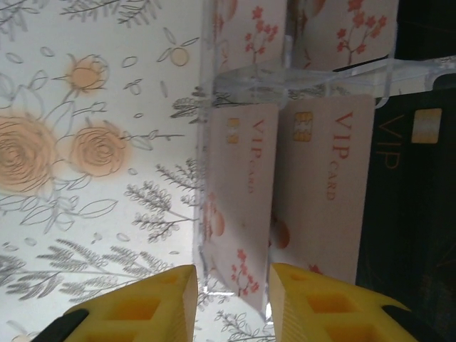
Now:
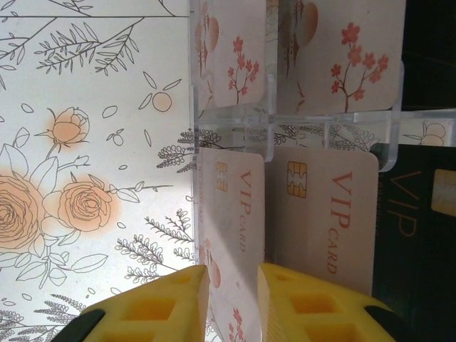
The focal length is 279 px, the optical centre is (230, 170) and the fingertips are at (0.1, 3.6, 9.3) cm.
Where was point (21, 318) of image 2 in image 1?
[22, 263]
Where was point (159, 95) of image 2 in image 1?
[177, 51]
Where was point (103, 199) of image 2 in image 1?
[116, 146]
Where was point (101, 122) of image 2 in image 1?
[120, 71]
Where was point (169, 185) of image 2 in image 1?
[182, 135]
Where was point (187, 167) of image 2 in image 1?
[199, 119]
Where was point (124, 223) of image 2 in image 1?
[135, 169]
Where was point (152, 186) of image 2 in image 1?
[165, 135]
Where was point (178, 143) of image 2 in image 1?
[192, 96]
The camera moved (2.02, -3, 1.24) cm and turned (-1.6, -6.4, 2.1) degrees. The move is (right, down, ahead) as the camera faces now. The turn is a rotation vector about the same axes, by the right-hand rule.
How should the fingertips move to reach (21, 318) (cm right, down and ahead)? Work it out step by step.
Same point in image 1: (22, 263)
Lens distortion: small
With the camera's turn undone = (22, 263) rotated by (1.6, 6.4, -2.1) degrees = (71, 255)
Shift in y = 255 - 318 = -63 px
Pixels from centre = 255 - 170 = 85 px
Depth = (focal length · move down - pixels from centre · move ahead) / shift = (279 · (-3) - 85 · 1.24) / (-63) = (-837 - 105.4) / (-63) = -942.4 / (-63) = 15.0 cm
Right of the camera ≈ -11.4 cm
Down from the camera ≈ 8.0 cm
Offset = (right, down, depth) - fingertips = (-11.4, 8.0, 15.0) - (0.1, 3.6, 9.3) = (-11.5, 4.4, 5.7) cm
Between the fingers? no
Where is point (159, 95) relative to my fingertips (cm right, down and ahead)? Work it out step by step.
Same point in image 1: (177, 51)
Lens distortion: small
With the camera's turn undone = (177, 51) rotated by (1.6, 6.4, -2.1) degrees = (204, 45)
Shift in y = 45 - 95 = -50 px
Pixels from centre = 45 - 170 = -125 px
Depth = (focal length · move down - pixels from centre · move ahead) / shift = (279 · (-3) - (-125) · 1.24) / (-50) = (-837 - (-155)) / (-50) = -682 / (-50) = 13.6 cm
Right of the camera = (x - centre x) · depth / focal length = (159 - 230) · 13.6 / 279 = -3.5 cm
Down from the camera = (y - centre y) · depth / focal length = (95 - 170) · 13.6 / 279 = -3.7 cm
Offset = (right, down, depth) - fingertips = (-3.5, -3.7, 13.6) - (0.1, 3.6, 9.3) = (-3.6, -7.3, 4.3) cm
Between the fingers? no
